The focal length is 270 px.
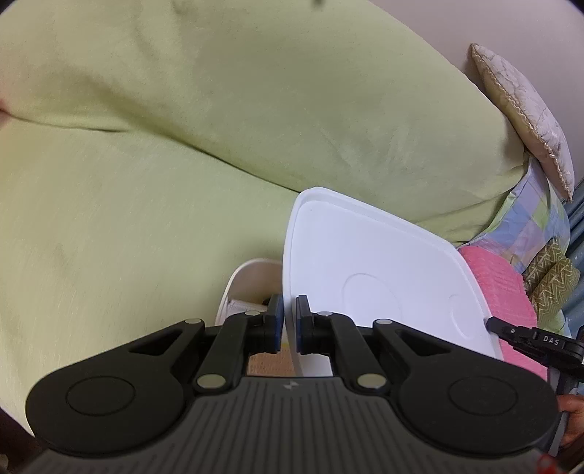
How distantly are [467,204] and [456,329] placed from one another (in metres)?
0.542

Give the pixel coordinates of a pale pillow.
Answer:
(526, 117)

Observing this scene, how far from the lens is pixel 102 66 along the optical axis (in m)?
0.359

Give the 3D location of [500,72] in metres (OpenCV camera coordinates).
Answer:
(0.572, -0.463, 0.485)

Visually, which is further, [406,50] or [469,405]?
[406,50]

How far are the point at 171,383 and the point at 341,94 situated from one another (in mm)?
508

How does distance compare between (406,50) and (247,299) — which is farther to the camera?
(406,50)

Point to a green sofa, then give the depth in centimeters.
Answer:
[183,146], 55.0 centimeters

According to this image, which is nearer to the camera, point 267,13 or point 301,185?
point 267,13

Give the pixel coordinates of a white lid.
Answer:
(376, 277)

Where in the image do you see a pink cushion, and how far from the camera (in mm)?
(500, 292), 649 mm

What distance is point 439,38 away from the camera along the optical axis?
56.0 centimetres

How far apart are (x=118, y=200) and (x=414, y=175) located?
0.603 meters

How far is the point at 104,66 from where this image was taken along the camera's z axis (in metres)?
0.361

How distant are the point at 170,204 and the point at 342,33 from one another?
427 millimetres

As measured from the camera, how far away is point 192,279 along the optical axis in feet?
1.261

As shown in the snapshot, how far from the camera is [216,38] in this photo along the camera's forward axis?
1.223ft

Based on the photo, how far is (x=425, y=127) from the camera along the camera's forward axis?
19.20 inches

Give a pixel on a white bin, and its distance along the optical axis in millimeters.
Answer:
[234,288], 282 millimeters

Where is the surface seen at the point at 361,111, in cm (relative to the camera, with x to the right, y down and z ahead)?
(12.9, -24.2, 47.0)

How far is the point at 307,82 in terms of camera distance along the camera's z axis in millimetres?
434

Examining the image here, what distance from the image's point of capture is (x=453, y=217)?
0.693 m
